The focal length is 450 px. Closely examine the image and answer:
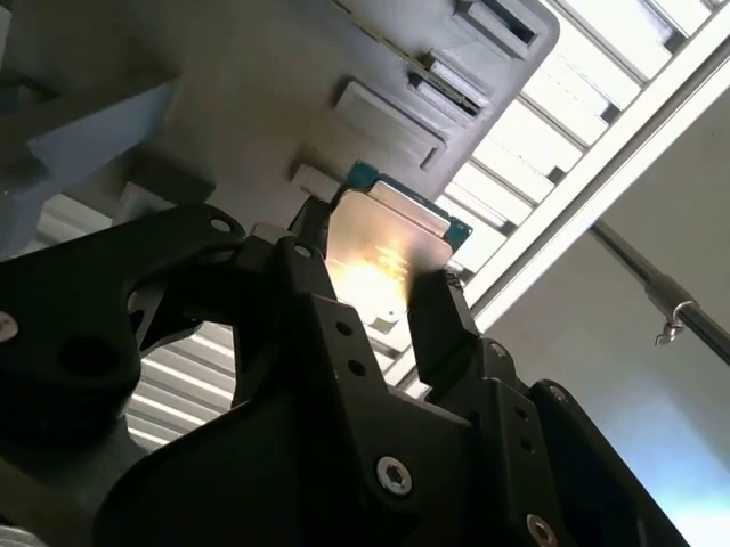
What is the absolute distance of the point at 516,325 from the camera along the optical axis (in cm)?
139.1

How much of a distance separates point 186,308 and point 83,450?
0.041m

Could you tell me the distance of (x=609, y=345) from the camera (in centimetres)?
145.1

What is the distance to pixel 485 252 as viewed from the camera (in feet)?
0.923

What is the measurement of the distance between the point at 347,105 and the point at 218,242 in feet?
0.461

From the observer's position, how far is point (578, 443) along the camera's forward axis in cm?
9.7

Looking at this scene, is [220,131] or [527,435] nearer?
[527,435]

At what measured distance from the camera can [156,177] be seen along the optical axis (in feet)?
0.737

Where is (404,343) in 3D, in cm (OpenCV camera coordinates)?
(2.8, 5.0, 31.8)

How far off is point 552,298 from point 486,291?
1148 mm

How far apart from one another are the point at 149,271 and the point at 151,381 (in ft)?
0.947

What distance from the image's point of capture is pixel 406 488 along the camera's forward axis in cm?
6.1

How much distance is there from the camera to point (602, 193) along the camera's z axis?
0.854 feet

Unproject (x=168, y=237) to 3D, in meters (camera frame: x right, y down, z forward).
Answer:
(-0.040, -0.007, 0.093)

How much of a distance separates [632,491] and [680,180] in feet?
4.391

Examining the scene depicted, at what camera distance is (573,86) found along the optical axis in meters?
0.231

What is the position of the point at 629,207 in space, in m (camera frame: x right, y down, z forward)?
(0.703, -0.172, 1.188)

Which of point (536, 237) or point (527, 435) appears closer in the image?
point (527, 435)

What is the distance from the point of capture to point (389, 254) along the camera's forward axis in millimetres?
146

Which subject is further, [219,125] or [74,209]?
[74,209]

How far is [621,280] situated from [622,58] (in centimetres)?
126.2

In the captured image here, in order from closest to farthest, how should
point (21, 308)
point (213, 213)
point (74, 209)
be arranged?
point (21, 308) < point (213, 213) < point (74, 209)

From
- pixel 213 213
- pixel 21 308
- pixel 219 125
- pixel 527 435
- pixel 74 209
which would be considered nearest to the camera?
pixel 21 308
